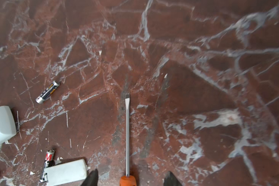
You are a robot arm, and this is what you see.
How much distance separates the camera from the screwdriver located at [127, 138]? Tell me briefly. 172 millimeters, roughly.
